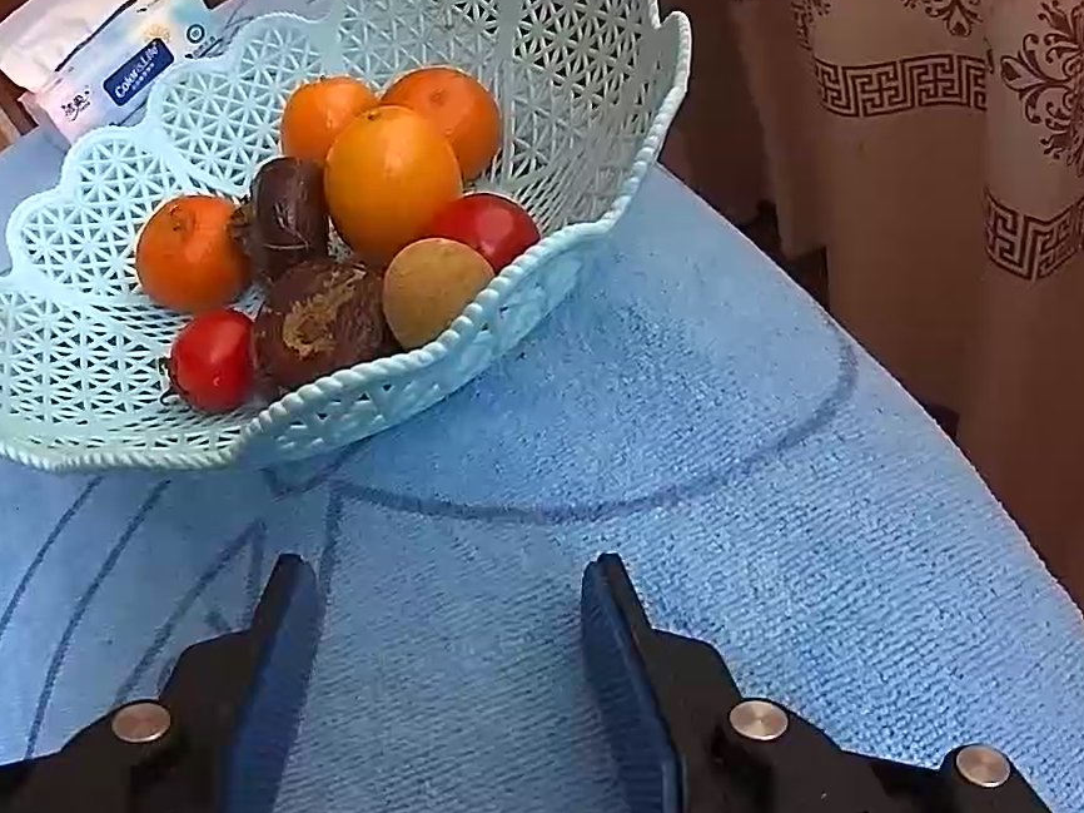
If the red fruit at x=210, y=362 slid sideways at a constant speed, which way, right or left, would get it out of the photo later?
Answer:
right
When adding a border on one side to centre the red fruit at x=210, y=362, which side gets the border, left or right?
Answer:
left
